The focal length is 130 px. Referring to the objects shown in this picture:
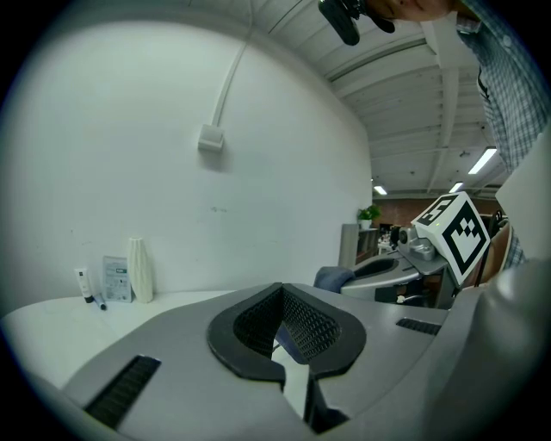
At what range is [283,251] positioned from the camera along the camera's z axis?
2.195ft

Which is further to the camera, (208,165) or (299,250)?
(299,250)

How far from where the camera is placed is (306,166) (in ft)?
2.449

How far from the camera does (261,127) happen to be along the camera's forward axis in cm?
55.0

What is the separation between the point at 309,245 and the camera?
0.793m

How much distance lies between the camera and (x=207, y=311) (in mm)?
62

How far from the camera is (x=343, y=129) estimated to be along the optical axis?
106.7 centimetres

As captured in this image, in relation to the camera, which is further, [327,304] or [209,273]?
[209,273]

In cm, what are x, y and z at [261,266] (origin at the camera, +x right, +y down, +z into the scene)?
(-8.4, 22.0, 59.1)

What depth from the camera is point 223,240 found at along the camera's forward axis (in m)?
0.485

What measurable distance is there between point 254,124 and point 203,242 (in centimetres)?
56.6

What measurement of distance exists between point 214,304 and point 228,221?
1.493 ft

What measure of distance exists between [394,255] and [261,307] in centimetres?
19.4

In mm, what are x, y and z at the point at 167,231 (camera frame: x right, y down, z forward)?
(-380, 39, 363)

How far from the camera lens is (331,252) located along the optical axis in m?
0.961

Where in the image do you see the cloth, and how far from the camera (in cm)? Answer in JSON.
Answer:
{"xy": [333, 278], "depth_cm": 14.2}

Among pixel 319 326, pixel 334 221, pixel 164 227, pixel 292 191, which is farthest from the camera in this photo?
pixel 334 221

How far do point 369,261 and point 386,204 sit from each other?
582.6 centimetres
